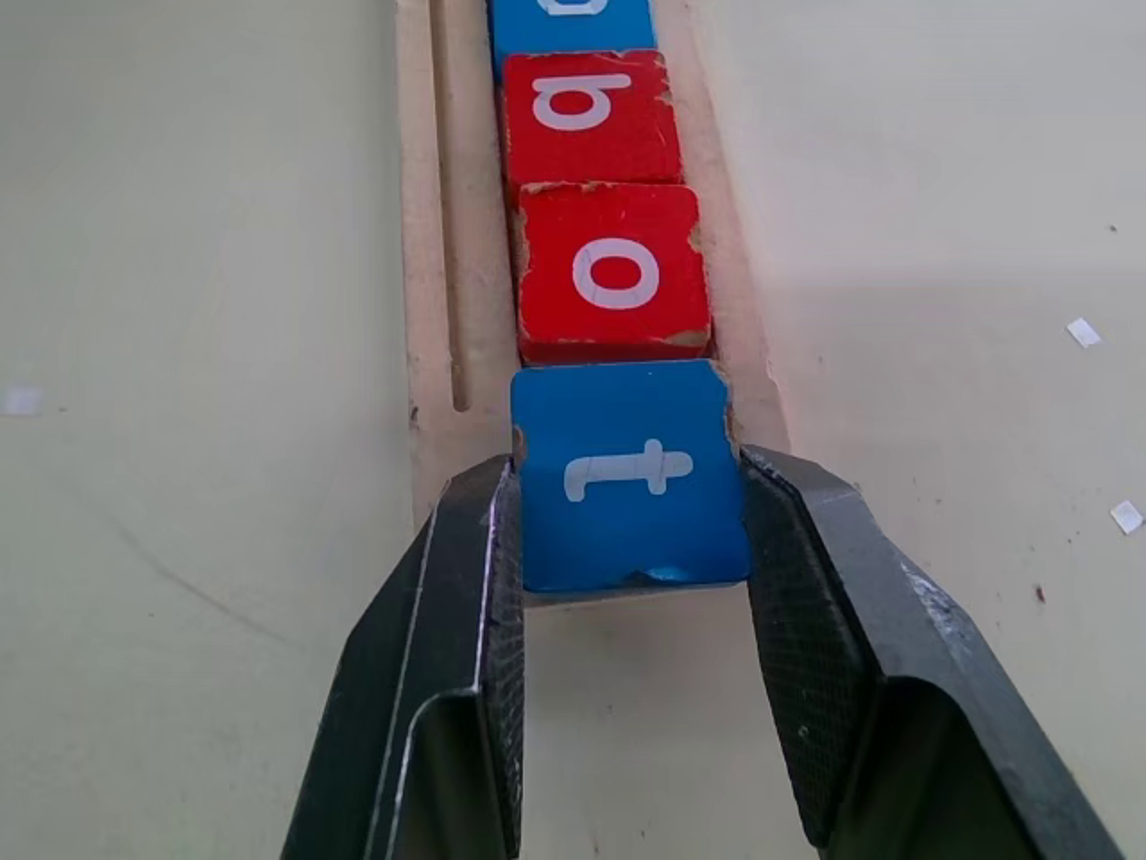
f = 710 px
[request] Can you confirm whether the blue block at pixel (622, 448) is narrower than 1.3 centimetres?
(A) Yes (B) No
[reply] B
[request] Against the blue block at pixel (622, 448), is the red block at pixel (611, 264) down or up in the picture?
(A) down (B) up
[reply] B
